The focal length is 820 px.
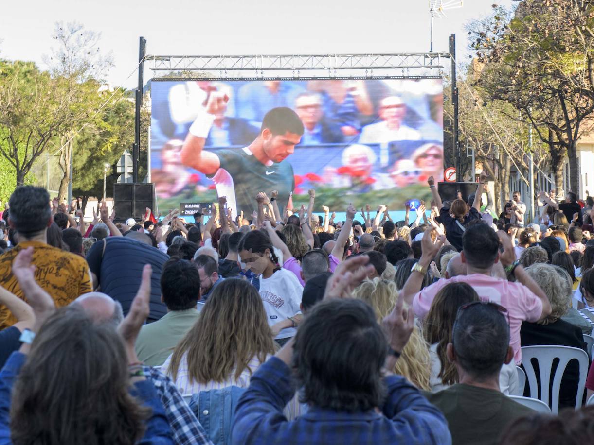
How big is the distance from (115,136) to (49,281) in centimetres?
3985

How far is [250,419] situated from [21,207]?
84.0 inches

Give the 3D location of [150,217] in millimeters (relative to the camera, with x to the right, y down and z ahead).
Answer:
(-2862, -90, 16043)

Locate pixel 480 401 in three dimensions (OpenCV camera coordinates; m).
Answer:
(0.60, 0.59, 2.70)

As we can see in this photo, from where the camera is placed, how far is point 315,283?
14.5 ft

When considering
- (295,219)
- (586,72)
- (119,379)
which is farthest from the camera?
(586,72)

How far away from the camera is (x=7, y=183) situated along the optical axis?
35.2m

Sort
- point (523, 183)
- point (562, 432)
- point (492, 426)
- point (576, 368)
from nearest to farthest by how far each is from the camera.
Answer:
1. point (562, 432)
2. point (492, 426)
3. point (576, 368)
4. point (523, 183)

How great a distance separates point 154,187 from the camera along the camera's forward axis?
24784mm

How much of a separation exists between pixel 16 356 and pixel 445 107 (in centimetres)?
4339

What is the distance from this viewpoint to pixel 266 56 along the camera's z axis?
26228mm

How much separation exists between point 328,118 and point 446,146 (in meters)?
25.4

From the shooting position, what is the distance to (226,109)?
26.1 meters

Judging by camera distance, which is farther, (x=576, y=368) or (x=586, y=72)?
(x=586, y=72)

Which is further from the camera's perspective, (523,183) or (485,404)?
(523,183)

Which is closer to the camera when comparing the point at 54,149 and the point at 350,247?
the point at 350,247

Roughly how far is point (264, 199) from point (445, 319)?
6.61 meters

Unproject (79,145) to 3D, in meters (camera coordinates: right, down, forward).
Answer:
(-13.36, -4.73, 50.44)

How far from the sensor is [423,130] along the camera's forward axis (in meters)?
26.0

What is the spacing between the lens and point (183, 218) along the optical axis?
2543 cm

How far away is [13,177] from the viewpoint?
3585 cm

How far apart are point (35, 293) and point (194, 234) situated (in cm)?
744

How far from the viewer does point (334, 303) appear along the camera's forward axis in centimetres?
219
